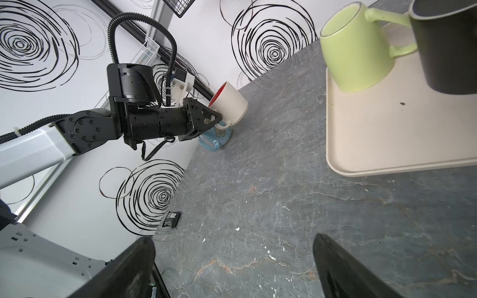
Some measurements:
Suppose the white mug at (227,102) and the black mug at (429,13) were aligned directly in front of the lens, one behind the other. Which would hide the other, the white mug at (227,102) or the black mug at (429,13)?
1. the white mug 2. the black mug
2. the black mug
Would sliding the white mug at (227,102) rightward in the image start closing the horizontal gap to the black mug at (429,13)?
1. no 2. yes
2. yes
Are both of these false from the camera's view: 'the black mug at (429,13) is right of the gripper' and 'the gripper is left of the black mug at (429,13)'?
1. yes 2. no
2. no
Of the right or left border of the picture, which does the tray at (398,126) sit nearer to?
1. left 2. right
2. right
Reading the image from right to left, which do you come to first, the white mug at (227,102) or the light green mug at (360,55)?
1. the white mug 2. the light green mug
2. the light green mug
Should the camera pan right to bring the tray at (398,126) to the centre of the shot?
1. no 2. yes
2. yes
